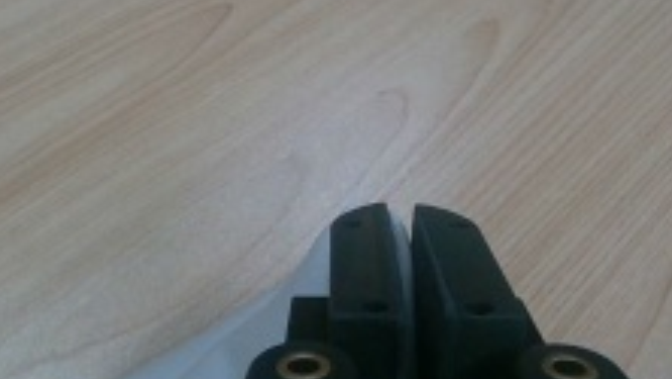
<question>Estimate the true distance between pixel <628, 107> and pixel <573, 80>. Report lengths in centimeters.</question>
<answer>2.0</answer>
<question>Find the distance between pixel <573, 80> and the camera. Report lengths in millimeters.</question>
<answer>222</answer>
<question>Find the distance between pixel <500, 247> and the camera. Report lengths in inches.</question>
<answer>7.2</answer>
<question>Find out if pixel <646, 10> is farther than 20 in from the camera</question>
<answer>No.</answer>
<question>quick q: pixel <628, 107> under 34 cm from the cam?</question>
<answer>Yes.</answer>
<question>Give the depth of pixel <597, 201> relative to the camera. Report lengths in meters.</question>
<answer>0.196</answer>
